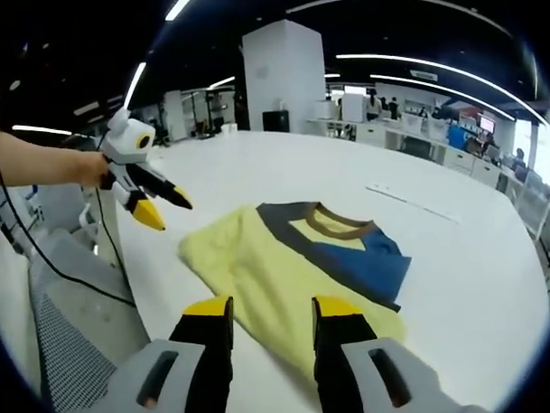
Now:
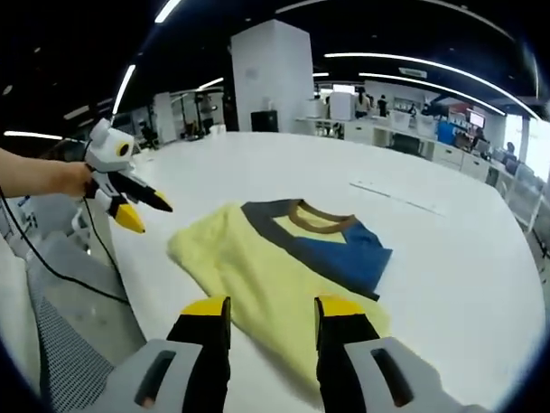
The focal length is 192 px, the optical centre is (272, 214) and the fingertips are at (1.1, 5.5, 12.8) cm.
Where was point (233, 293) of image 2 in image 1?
[248, 301]
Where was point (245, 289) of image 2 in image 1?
[262, 298]
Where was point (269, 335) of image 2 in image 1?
[288, 348]
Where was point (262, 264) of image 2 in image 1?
[279, 271]
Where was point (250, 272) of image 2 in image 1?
[267, 279]
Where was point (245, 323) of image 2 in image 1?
[262, 334]
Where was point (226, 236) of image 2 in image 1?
[241, 240]
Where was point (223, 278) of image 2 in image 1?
[238, 285]
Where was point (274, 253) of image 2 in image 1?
[291, 259]
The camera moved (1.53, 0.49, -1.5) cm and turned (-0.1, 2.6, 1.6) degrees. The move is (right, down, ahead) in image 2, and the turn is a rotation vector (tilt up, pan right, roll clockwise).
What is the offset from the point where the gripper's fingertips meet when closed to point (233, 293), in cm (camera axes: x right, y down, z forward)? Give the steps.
Same point in image 1: (248, 301)
Lens distortion: too large to triangulate
Estimated depth: about 22.6 cm
Right of the camera: about -5.0 cm
Down from the camera: about 10.0 cm
Offset = (right, down, depth) - fingertips = (-5.0, 10.0, 22.6) - (1.1, 5.5, 12.8) = (-6.1, 4.5, 9.8) cm
Is that point where the fingertips would close? no
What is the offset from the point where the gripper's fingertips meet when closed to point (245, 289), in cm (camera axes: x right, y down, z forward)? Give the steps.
Same point in image 1: (262, 298)
Lens distortion: too large to triangulate
Estimated depth: about 22.1 cm
Right of the camera: about -3.4 cm
Down from the camera: about 9.2 cm
Offset = (right, down, depth) - fingertips = (-3.4, 9.2, 22.1) - (1.1, 5.5, 12.8) = (-4.5, 3.7, 9.3) cm
Is that point where the fingertips would close? no
